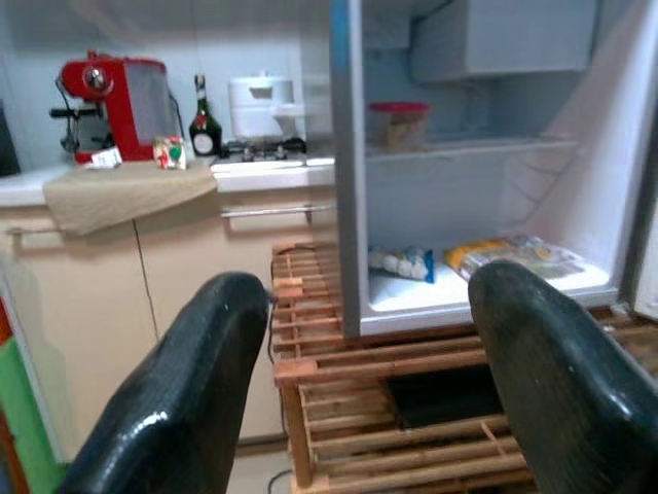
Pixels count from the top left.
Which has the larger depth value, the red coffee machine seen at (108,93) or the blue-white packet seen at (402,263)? The red coffee machine
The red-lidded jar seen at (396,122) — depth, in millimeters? 585 mm
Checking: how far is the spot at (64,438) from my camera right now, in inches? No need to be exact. 41 in
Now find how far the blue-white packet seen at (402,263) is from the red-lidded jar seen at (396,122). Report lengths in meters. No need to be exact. 0.20 m
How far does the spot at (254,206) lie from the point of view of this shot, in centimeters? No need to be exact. 91 cm
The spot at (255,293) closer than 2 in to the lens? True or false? False
